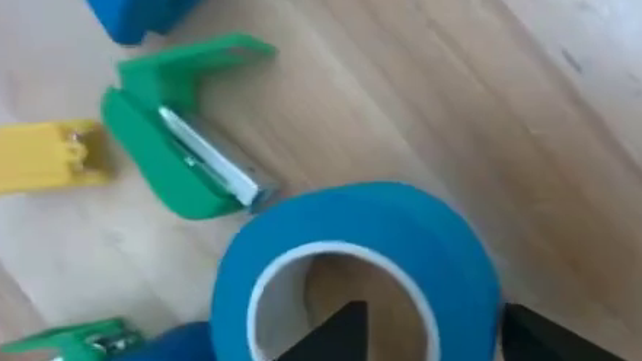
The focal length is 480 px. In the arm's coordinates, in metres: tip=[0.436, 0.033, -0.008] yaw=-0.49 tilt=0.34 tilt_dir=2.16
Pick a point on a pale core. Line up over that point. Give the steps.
Pale core: at (277, 309)
Spot straight below the gripper: (438, 321)
Error right in the image ≈ -0.032 m
Error up in the image ≈ 0.005 m
Image right, in the arm's axes = (cos(yaw), sin(yaw)) = (cos(-0.49), sin(-0.49)) = (0.882, -0.471)
Image up, in the arm's axes = (-sin(yaw), cos(yaw)) = (0.471, 0.882)
Move = error right · image right + error up · image up = -0.032 · (0.882, -0.471) + 0.005 · (0.471, 0.882) = (-0.026, 0.019) m
New position = tip + move = (0.436, 0.033) + (-0.026, 0.019) = (0.410, 0.052) m
Distance to move = √((-0.026)² + 0.019²) = 0.032 m
Already lined up (within 0.02 m)? 0.032 ≥ 0.02, so no
